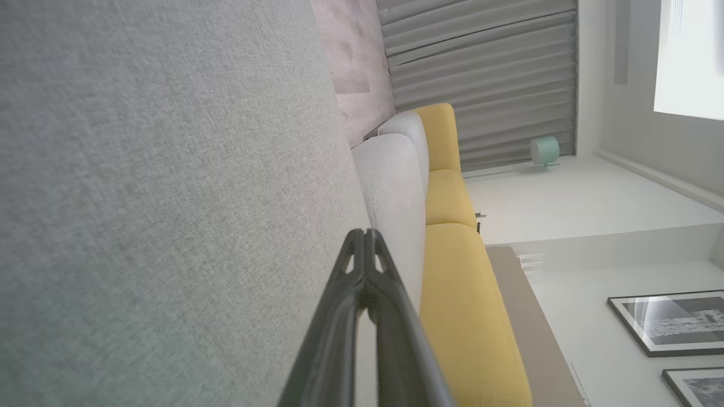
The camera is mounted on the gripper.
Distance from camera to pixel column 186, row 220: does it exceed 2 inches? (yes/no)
yes
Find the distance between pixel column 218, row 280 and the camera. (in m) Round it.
approximately 0.14 meters
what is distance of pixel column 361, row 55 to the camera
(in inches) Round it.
approximately 82 inches
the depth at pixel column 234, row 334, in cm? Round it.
approximately 15 centimeters
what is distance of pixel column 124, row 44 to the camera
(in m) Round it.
approximately 0.11 meters
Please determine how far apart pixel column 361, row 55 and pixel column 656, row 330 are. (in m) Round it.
approximately 2.45 meters
